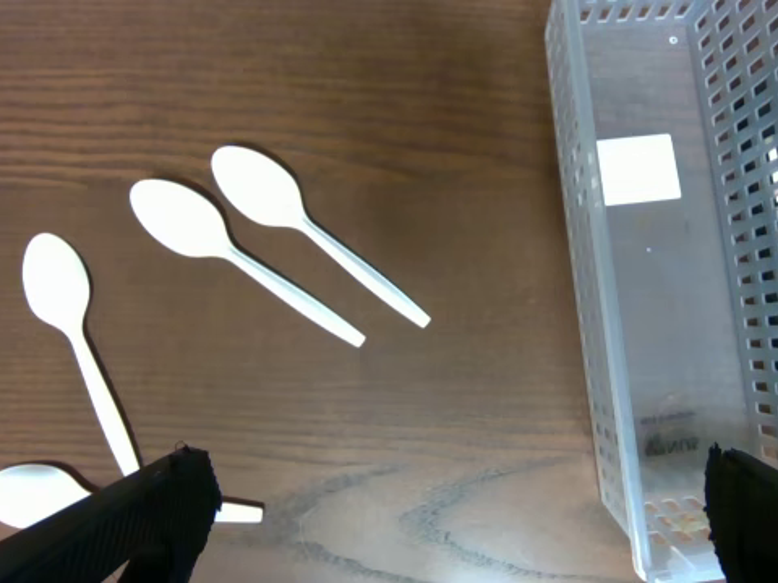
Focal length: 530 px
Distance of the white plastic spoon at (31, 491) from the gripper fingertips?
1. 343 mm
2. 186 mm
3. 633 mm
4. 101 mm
1. 343 mm
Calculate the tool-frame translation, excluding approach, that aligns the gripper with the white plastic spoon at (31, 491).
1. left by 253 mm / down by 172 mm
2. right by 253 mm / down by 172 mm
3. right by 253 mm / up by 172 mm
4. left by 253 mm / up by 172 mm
1. left by 253 mm / down by 172 mm
